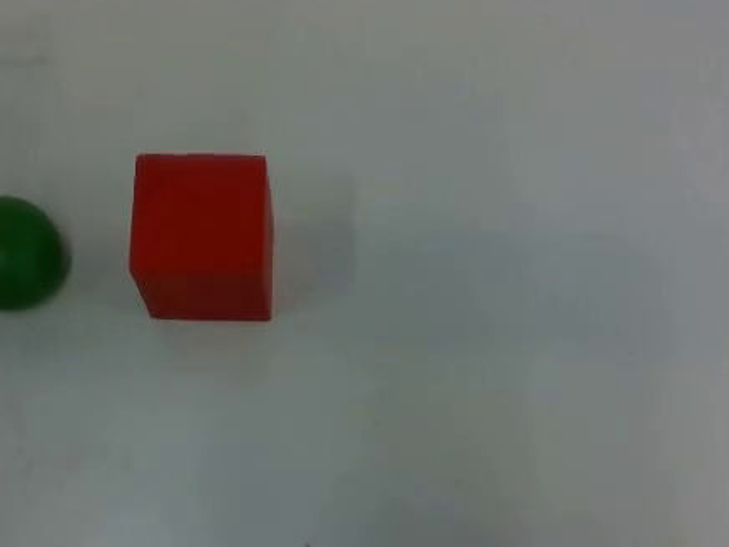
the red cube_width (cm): 5
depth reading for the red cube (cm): 36
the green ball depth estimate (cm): 38
